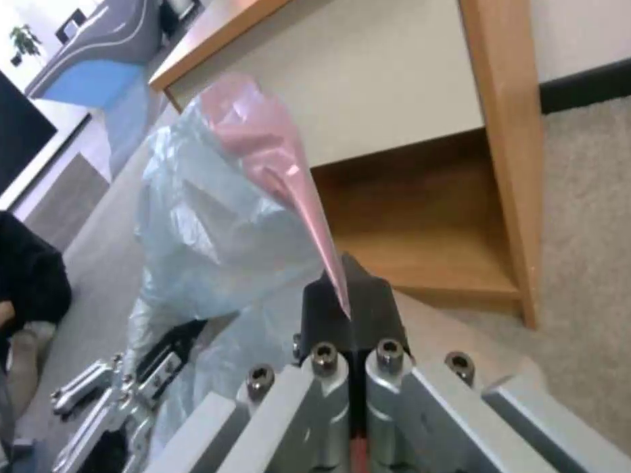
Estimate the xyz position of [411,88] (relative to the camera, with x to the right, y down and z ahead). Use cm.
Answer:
(9.4, -10.9, 32.3)

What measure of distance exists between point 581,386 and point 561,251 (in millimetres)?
171

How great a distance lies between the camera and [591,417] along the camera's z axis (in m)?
0.395

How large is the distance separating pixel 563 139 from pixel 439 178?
238mm

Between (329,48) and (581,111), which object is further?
(581,111)

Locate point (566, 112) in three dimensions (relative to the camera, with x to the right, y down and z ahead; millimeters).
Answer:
(489, -181, 635)

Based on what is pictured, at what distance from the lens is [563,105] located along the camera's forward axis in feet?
2.063

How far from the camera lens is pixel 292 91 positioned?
1.252ft

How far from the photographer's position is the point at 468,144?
2.039 ft

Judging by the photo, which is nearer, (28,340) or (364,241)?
(364,241)

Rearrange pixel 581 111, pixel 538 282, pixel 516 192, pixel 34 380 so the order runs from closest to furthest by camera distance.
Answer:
1. pixel 516 192
2. pixel 538 282
3. pixel 581 111
4. pixel 34 380

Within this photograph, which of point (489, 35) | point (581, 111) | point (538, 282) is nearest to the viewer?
point (489, 35)

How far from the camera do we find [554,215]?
550 millimetres

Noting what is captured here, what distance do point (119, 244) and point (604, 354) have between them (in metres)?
1.820

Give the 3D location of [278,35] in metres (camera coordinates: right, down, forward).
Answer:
(-0.038, -0.153, 0.336)

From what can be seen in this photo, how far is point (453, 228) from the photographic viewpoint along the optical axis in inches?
21.44

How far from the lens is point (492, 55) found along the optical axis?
0.286 m

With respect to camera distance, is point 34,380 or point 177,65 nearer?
point 177,65

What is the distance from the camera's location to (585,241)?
50.6 centimetres

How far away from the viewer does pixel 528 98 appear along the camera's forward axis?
468 millimetres

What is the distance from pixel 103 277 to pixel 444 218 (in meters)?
1.563

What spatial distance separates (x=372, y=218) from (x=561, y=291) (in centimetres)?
31.9

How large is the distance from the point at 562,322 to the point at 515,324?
5.8cm
